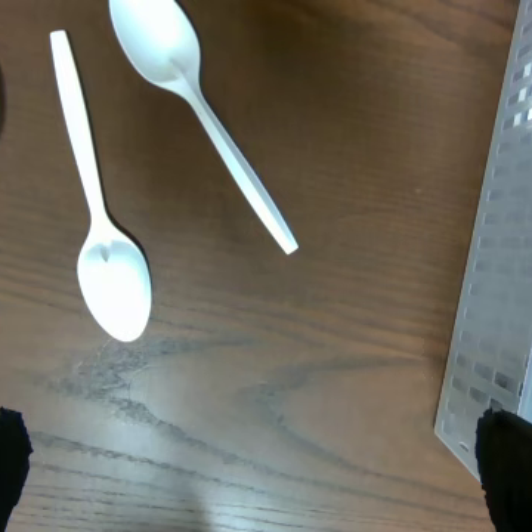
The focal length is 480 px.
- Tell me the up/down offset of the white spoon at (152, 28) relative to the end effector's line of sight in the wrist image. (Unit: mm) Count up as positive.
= +74
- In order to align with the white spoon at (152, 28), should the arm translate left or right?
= left
